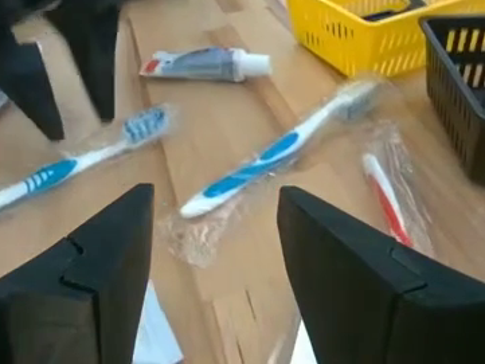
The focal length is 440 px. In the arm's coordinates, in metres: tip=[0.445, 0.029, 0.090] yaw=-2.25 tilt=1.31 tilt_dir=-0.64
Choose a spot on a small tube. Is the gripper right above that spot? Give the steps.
Small tube: at (211, 63)
Going straight down, the gripper lands: below the image
Offset right in the image ≈ 0.000 m
Offset up in the image ≈ 0.221 m
Image right, in the arm's axes = (cos(yaw), sin(yaw)) = (cos(-2.25), sin(-2.25)) = (-0.628, -0.778)
Image up, in the arm's axes = (-sin(yaw), cos(yaw)) = (0.778, -0.628)
Move = offset right × image right + offset up × image up = 0.000 × (-0.628, -0.778) + 0.221 × (0.778, -0.628) = (0.172, -0.139) m
Target = tip + move = (0.445, 0.029) + (0.172, -0.139) = (0.617, -0.110) m
Distance to move = √(0.172² + (-0.139)²) = 0.221 m
Lined up (within 0.02 m)? 0.221 ≥ 0.02, so no
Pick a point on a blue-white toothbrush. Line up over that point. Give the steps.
Blue-white toothbrush: at (147, 125)
Going straight down, the gripper lands: below the image
Offset right in the image ≈ -0.046 m
Offset up in the image ≈ 0.153 m
Image right, in the arm's axes = (cos(yaw), sin(yaw)) = (cos(-2.25), sin(-2.25)) = (-0.628, -0.778)
Image up, in the arm's axes = (-sin(yaw), cos(yaw)) = (0.778, -0.628)
Move = offset right × image right + offset up × image up = -0.046 × (-0.628, -0.778) + 0.153 × (0.778, -0.628) = (0.148, -0.060) m
Target = tip + move = (0.445, 0.029) + (0.148, -0.060) = (0.593, -0.031) m
Distance to move = √(0.148² + (-0.060)²) = 0.160 m
Lined up to begin with (within 0.02 m)? 0.160 ≥ 0.02, so no
